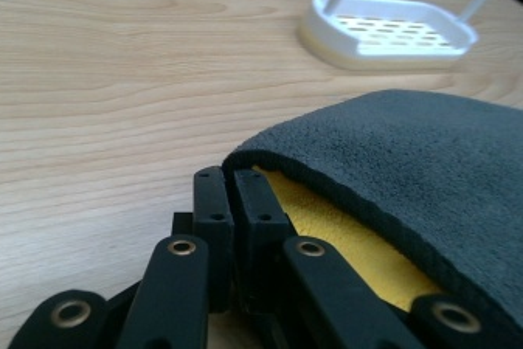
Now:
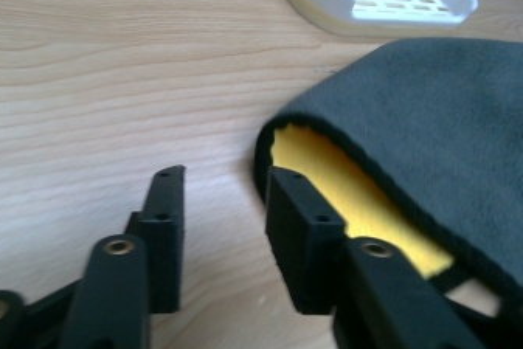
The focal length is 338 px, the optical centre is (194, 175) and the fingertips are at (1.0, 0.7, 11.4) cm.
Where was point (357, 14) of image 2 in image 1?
[363, 52]
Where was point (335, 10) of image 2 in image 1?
[343, 49]
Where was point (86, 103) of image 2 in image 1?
[142, 126]
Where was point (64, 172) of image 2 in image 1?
[127, 176]
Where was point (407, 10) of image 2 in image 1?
[410, 46]
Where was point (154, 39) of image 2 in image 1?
[192, 78]
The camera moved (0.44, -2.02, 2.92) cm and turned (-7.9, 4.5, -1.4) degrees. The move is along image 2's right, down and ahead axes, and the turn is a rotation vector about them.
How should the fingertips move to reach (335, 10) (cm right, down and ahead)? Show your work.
In image 1: (343, 49)
Lens distortion: small
With the camera's turn undone = (343, 49) rotated by (7.9, -4.5, 1.4) degrees = (324, 1)
Parallax in x = 324 - 335 = -11 px
Pixels from centre = 324 - 194 = 130 px
Depth = (focal length * move right - pixels from centre * move ahead) / parallax = (338 * 0.44 - 130 * 2.92) / (-11) = (148.72 - 379.6) / (-11) = -230.88 / (-11) = 21.0 cm
Right of the camera ≈ 8.9 cm
Down from the camera ≈ -10.4 cm
Offset = (right, down, depth) - fingertips = (8.9, -10.4, 21.0) - (1.0, 0.7, 11.4) = (7.9, -11.1, 9.6) cm
Between the fingers? no
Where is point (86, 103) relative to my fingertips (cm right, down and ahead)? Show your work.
In image 1: (142, 126)
Lens distortion: small
With the camera's turn undone = (142, 126) rotated by (7.9, -4.5, 1.4) degrees = (114, 74)
Parallax in y = 74 - 103 = -29 px
Pixels from centre = 74 - 175 = -101 px
Depth = (focal length * move down - pixels from centre * move ahead) / parallax = (338 * (-2.02) - (-101) * 2.92) / (-29) = (-682.76 - (-294.92)) / (-29) = -387.84 / (-29) = 13.4 cm
Right of the camera = (x - centre x) * depth / focal length = (86 - 194) * 13.4 / 338 = -4.3 cm
Down from the camera = (y - centre y) * depth / focal length = (103 - 175) * 13.4 / 338 = -2.9 cm
Offset = (right, down, depth) - fingertips = (-4.3, -2.9, 13.4) - (1.0, 0.7, 11.4) = (-5.3, -3.6, 2.0) cm
Between the fingers? no
